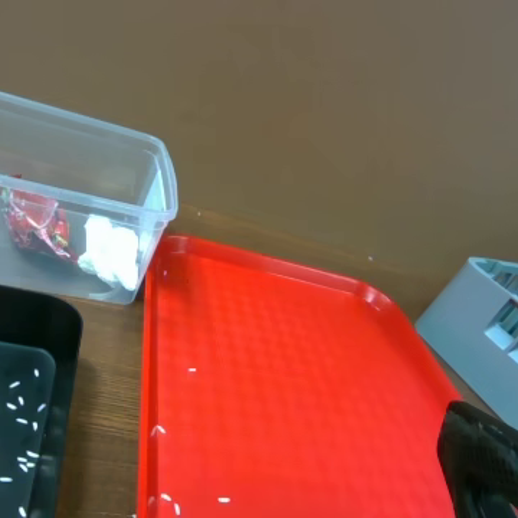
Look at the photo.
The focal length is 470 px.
Q1. Distance from the end of the fingers to the red tray at pixel (300,390), please. Use millimetres. Return JSON.
A1. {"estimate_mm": 303}

